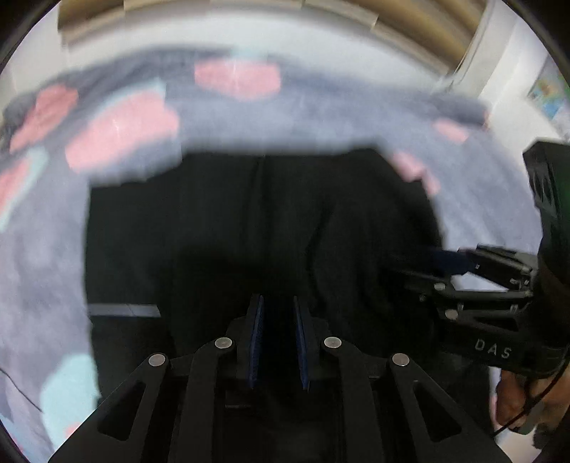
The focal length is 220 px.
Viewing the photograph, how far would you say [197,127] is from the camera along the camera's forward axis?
30.2 centimetres

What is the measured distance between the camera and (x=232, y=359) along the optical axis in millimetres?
73

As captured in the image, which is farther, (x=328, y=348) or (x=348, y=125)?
(x=348, y=125)

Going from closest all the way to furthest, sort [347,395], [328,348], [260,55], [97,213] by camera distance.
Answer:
[347,395], [328,348], [97,213], [260,55]

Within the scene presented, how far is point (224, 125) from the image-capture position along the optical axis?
317 millimetres

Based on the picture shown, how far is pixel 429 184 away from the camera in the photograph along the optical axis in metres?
0.382

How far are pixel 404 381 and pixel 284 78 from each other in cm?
58.3

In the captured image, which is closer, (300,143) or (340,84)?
(300,143)

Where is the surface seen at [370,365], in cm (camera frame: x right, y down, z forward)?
(3.2, 4.5, 6.7)

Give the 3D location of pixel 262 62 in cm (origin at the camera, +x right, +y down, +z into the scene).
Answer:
(-5.3, -47.2, 43.4)

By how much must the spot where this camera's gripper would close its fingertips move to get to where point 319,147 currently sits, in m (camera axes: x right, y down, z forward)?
(0.063, -0.195, 0.214)

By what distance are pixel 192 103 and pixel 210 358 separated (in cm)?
42.6

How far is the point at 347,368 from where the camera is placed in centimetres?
6.4

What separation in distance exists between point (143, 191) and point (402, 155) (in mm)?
482

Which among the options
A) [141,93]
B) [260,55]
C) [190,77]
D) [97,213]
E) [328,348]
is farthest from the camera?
[260,55]

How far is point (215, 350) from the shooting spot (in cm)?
7.2

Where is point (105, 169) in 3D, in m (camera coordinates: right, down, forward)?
(-0.255, -0.104, 0.225)

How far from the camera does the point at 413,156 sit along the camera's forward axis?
0.415 metres

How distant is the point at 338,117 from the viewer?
1.342 ft

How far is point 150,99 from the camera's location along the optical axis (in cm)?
31.1

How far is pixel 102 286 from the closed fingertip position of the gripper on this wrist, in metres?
0.173

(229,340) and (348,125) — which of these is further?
(348,125)

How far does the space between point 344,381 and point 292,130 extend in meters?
0.378

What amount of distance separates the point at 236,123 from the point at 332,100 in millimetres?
269

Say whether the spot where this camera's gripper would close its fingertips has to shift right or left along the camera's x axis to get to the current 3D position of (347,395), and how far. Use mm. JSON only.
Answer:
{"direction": "right", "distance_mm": 20}

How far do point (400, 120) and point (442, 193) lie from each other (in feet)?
0.845

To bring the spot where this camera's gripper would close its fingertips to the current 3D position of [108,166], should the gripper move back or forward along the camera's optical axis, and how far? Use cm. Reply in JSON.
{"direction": "forward", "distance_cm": 9.8}
